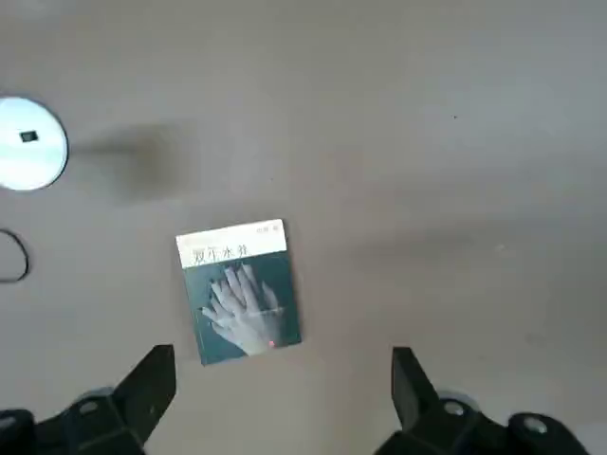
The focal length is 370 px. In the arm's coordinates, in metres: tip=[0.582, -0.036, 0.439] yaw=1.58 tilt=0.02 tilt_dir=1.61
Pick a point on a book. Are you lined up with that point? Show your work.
Book: pixel (237, 265)
Spot straight below the gripper: (299, 229)
Offset right in the image ≈ -0.098 m
Offset up in the image ≈ -0.054 m
Image right, in the arm's axes = (cos(yaw), sin(yaw)) = (cos(1.58), sin(1.58)) = (-0.009, 1.000)
Image up, in the arm's axes = (-sin(yaw), cos(yaw)) = (-1.000, -0.009)
Move = offset right × image right + offset up × image up = -0.098 × (-0.009, 1.000) + (-0.054) × (-1.000, -0.009) = (0.055, -0.098) m
Target = tip + move = (0.582, -0.036) + (0.055, -0.098) = (0.637, -0.134) m
Length of the move = √(0.055² + (-0.098)²) = 0.112 m
Lined up (within 0.02 m)? 0.112 ≥ 0.02, so no
